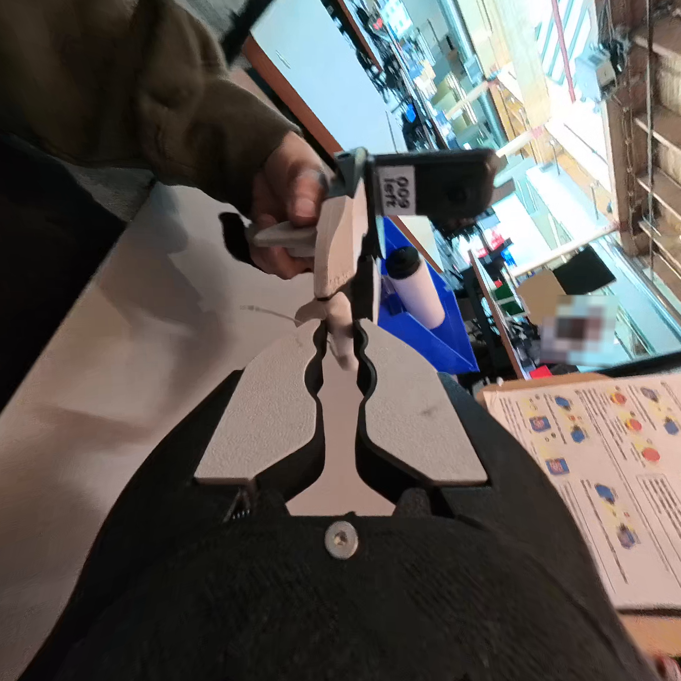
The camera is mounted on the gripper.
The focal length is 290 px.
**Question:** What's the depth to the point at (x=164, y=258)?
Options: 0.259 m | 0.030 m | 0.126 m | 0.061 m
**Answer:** 0.259 m

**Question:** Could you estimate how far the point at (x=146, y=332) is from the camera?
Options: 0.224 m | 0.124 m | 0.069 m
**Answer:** 0.224 m

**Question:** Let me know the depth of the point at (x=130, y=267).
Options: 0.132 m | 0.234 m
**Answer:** 0.234 m

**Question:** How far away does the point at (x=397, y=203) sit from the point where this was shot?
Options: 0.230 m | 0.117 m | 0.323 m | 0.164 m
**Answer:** 0.230 m

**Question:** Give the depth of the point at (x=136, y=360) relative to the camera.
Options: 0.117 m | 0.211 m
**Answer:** 0.211 m

